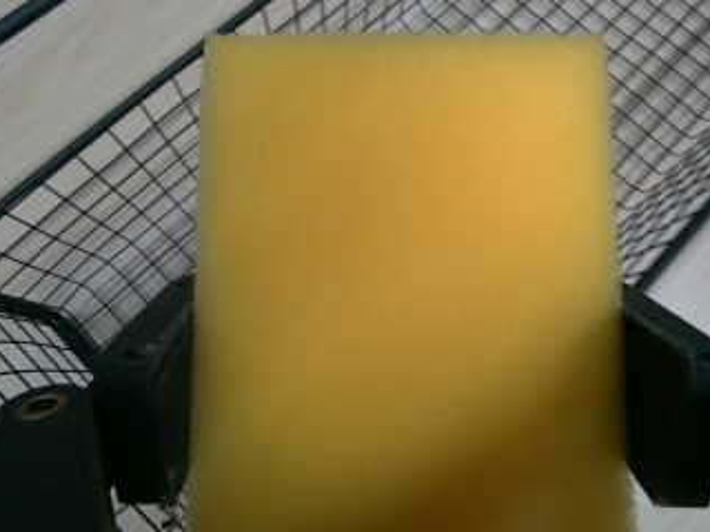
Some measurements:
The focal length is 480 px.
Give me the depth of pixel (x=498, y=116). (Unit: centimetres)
7.5 centimetres
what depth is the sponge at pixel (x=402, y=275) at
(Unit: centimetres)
7.4 centimetres
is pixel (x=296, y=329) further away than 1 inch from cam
yes
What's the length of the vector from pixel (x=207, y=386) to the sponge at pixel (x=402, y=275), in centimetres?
3.4 centimetres
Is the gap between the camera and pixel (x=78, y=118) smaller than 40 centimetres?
yes
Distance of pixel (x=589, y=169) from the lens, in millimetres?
76 millimetres
